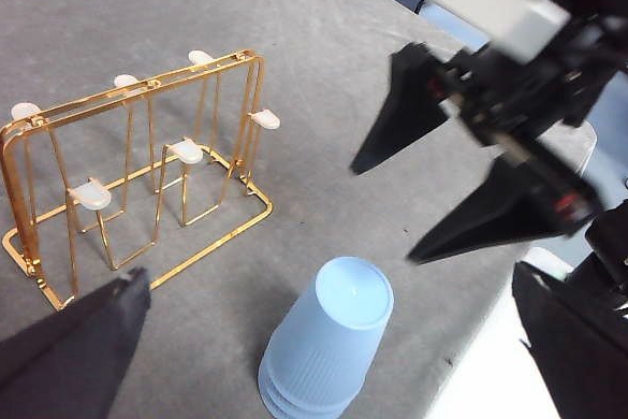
Query: After going 3 inches forward, am I still short of the blue cup at pixel (322, 346)?
Result: Yes
Query: I'm trying to aim at the blue cup at pixel (322, 346) — tell me the sideways and up/down shift. (Unit: inches) Tell me briefly.
Result: Needs 0.3 inches left and 6.5 inches down to point at the blue cup at pixel (322, 346).
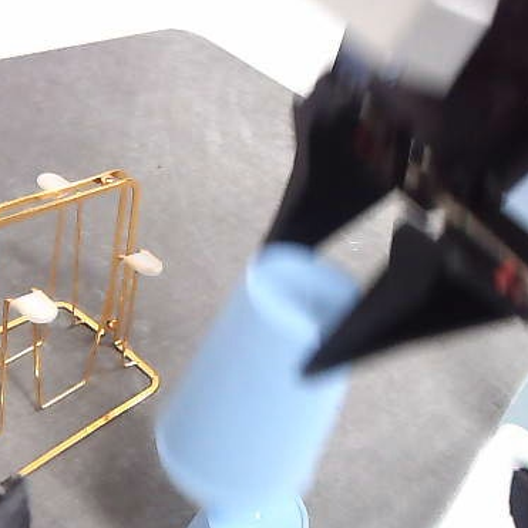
Query: After going 2 inches forward, am I still short of the blue cup at pixel (242, 427)?
Result: Yes
